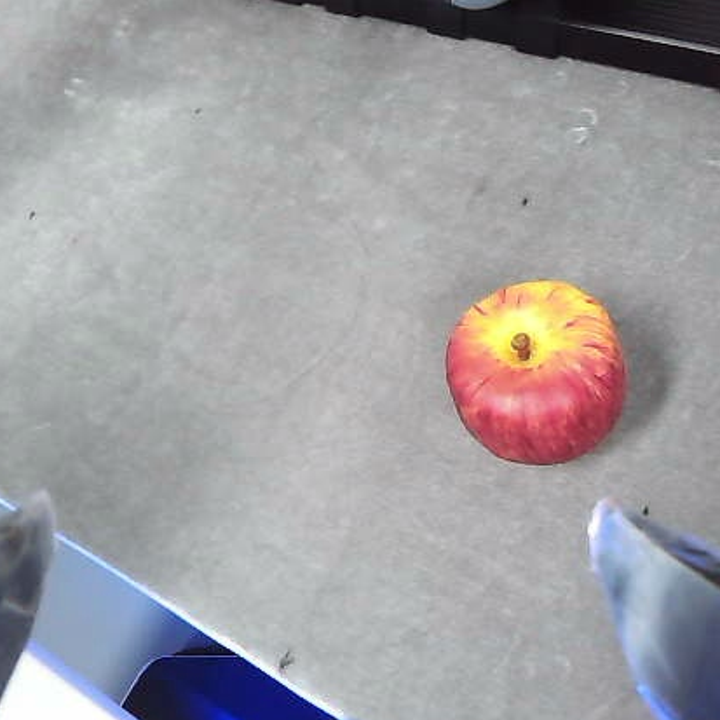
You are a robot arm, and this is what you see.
**Question:** The apple width in inches? Return JSON.
**Answer:** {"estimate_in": 2.6}

**Question:** How far would I have to move to get from the apple seen at (536,370) to the table seen at (194,304) in a straight line in inches? Return JSON.
**Answer:** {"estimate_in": 8.2}

**Question:** Report the depth value at the apple. (in inches) Return JSON.
**Answer:** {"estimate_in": 11.7}

**Question:** camera to the table distance pls
(in inches) Return JSON.
**Answer:** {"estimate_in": 17.1}

